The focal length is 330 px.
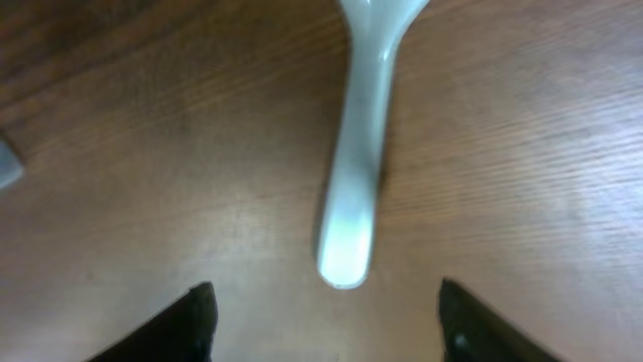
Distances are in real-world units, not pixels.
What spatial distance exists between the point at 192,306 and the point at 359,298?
96mm

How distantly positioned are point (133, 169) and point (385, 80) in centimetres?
12.5

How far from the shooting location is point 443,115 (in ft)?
0.33

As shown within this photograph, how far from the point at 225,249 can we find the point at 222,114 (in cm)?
7.4

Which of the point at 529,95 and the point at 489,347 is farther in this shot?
the point at 529,95

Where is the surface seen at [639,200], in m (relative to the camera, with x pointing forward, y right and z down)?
(0.098, 0.097, 0.006)

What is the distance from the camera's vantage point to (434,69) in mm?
96

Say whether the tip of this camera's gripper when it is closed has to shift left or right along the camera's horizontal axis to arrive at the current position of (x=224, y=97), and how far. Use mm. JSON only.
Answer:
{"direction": "left", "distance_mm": 35}

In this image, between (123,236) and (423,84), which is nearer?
(423,84)

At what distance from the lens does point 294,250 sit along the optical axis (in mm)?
152

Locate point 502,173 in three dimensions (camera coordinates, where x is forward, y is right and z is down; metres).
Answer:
(0.106, 0.060, -0.002)

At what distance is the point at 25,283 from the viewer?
261 millimetres

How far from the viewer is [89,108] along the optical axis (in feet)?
0.47

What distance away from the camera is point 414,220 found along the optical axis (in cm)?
12.4

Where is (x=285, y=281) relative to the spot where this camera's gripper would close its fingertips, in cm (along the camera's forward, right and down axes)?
(7.0, -1.6, 1.6)

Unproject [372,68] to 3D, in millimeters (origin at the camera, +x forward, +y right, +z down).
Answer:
(99, 16, -34)

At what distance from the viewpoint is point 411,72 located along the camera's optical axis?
0.322ft

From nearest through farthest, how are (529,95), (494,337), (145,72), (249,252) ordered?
(494,337) < (529,95) < (145,72) < (249,252)

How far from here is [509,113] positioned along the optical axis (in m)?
0.10

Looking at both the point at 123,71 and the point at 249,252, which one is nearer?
the point at 123,71

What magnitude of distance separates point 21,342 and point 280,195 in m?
0.40

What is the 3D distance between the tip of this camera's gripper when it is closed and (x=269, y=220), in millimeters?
58

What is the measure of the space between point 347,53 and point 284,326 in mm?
151

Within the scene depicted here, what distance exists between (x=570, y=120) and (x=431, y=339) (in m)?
0.12

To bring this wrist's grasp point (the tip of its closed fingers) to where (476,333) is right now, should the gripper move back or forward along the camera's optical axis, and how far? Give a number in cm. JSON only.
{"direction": "back", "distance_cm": 2.4}

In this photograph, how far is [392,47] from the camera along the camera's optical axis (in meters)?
0.10

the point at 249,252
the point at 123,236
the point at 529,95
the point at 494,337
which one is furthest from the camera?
the point at 123,236
